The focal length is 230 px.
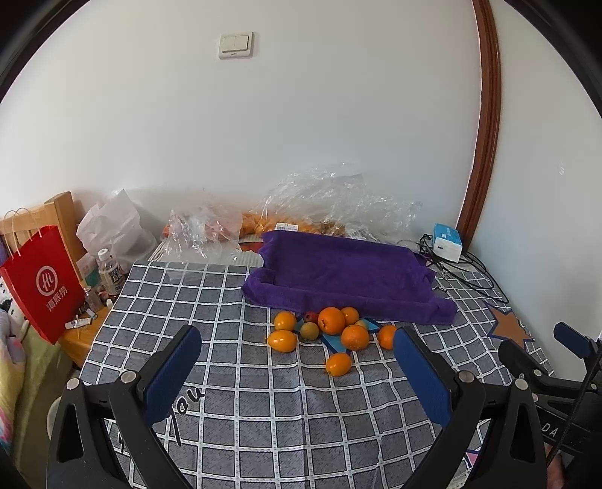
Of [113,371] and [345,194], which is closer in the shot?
[113,371]

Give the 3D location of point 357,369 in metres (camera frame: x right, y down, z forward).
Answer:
(0.083, 0.150, 0.289)

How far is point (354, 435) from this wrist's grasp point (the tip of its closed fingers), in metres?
0.195

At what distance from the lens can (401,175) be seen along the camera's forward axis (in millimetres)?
608

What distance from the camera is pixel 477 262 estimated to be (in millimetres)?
609

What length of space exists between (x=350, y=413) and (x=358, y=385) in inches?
1.72

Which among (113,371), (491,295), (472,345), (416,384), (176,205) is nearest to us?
(416,384)

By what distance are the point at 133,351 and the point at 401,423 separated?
1.241 feet

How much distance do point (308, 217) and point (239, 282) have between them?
27.4cm

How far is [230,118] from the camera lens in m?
0.505

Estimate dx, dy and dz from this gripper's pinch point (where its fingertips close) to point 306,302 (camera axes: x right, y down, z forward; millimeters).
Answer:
(15, 31, 236)

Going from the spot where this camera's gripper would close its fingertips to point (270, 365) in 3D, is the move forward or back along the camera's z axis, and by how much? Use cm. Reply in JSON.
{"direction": "forward", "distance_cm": 15.8}

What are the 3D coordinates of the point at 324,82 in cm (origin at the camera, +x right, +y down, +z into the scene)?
(7.1, -46.2, 46.6)

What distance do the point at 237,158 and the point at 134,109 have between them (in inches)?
15.01

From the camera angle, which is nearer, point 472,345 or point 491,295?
point 472,345

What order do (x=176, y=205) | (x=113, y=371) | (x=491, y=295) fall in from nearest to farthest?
1. (x=113, y=371)
2. (x=491, y=295)
3. (x=176, y=205)

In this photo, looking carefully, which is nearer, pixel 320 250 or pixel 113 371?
pixel 113 371

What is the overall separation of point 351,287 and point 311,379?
0.693 feet

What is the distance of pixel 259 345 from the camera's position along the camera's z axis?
31.3cm

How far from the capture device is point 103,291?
509 millimetres

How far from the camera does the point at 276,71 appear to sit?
17.43 inches

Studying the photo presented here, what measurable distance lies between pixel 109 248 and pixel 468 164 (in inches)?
44.95

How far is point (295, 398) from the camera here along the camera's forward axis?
24.6 cm

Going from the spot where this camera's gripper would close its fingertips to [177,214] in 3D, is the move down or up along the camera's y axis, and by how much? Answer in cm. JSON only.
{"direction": "up", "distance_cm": 14.5}

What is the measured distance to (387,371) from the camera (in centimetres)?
28.1

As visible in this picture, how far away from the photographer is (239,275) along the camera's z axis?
1.421ft

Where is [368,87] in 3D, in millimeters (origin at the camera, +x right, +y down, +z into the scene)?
(192, -468, 471)
